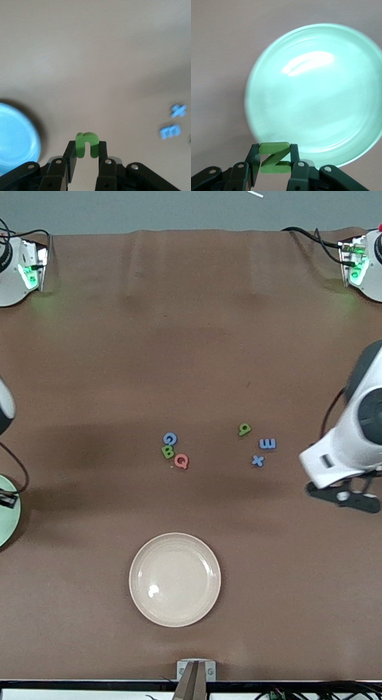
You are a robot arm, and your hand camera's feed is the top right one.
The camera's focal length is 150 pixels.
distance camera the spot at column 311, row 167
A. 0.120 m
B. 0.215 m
A
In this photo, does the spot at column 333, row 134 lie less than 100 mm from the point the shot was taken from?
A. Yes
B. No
B
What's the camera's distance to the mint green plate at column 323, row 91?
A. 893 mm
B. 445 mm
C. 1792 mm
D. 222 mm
D
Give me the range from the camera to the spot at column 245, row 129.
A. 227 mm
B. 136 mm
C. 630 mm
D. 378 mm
A
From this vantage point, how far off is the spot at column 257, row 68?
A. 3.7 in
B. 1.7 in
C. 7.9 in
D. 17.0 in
C
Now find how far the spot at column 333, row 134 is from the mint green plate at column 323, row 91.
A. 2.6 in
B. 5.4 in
A
